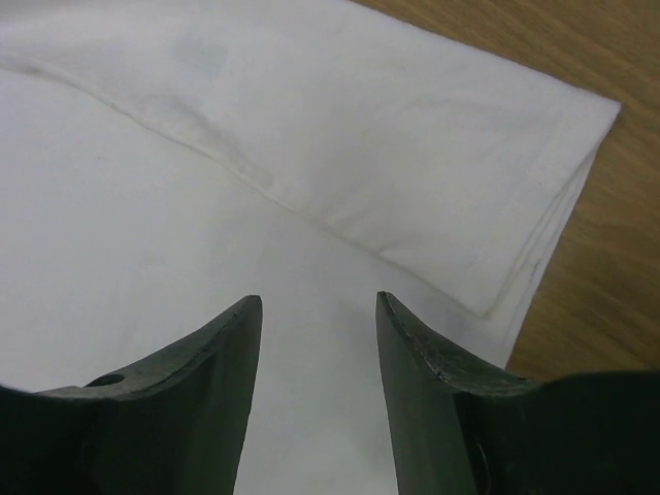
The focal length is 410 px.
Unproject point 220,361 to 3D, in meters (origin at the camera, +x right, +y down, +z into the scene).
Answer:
(-0.026, 0.026, 0.094)

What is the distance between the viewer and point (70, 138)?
0.774 ft

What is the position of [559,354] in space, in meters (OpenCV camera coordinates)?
(0.113, 0.052, 0.201)

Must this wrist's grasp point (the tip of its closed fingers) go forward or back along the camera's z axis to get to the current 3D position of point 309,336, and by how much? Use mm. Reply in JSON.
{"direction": "forward", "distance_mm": 72}

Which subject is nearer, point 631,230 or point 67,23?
point 631,230

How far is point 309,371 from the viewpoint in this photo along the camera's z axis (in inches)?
8.81

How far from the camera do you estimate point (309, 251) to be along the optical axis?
0.217m

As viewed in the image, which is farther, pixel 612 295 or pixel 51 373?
pixel 51 373

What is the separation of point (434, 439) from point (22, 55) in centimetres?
29.8

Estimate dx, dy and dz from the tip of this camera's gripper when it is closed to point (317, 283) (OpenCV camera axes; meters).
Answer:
(-0.003, -0.002, 0.069)

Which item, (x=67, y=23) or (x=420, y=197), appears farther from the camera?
(x=67, y=23)

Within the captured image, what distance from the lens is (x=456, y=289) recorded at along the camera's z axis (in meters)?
0.204

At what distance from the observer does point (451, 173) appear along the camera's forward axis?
0.650 ft

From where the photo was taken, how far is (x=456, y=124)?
0.195m

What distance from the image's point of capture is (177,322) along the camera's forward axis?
23.6 cm

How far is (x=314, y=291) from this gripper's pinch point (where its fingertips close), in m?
0.070

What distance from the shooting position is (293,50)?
20.4 centimetres

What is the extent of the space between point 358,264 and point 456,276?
5.0 centimetres

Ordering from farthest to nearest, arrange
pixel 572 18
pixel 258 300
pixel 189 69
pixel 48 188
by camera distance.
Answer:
pixel 48 188 > pixel 189 69 > pixel 572 18 > pixel 258 300

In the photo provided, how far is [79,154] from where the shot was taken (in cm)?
23.6

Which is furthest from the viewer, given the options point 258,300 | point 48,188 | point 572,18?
point 48,188

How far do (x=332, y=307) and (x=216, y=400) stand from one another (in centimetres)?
13.0

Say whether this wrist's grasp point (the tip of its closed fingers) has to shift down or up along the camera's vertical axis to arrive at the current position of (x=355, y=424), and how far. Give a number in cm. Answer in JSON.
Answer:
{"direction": "down", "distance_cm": 7.6}

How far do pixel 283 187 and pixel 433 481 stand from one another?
0.545ft

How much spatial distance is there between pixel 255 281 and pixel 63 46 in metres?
0.171

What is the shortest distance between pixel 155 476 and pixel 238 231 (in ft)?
0.542

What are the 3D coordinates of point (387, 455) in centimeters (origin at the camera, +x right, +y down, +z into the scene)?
(3.0, 11.2, 22.1)
